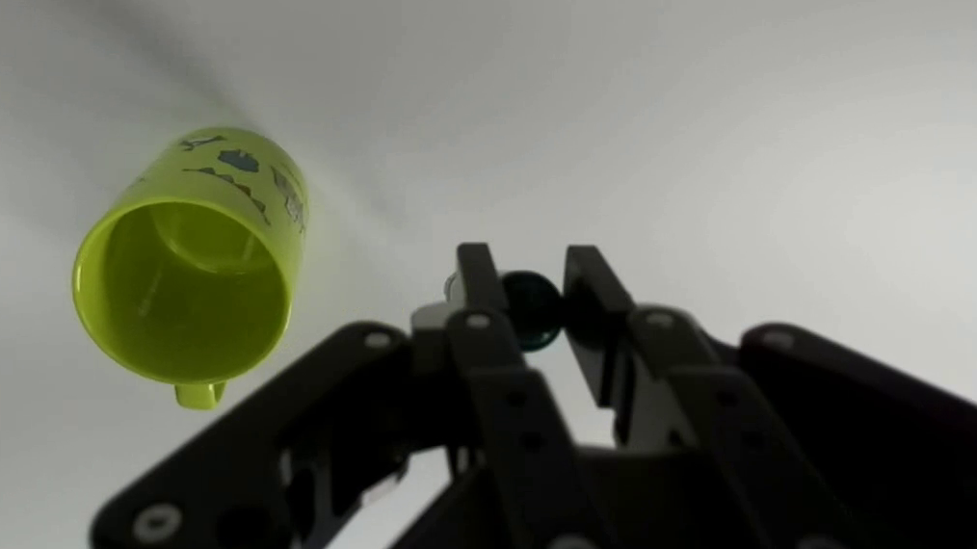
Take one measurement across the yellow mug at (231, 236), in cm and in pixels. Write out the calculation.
True size ≈ 11.7 cm
Edges: (113, 357), (297, 169)
Apparent size = √((297 − 113)² + (357 − 169)²) = 263 px
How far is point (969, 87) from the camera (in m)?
0.356
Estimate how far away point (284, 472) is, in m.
0.093
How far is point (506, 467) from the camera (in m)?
0.084
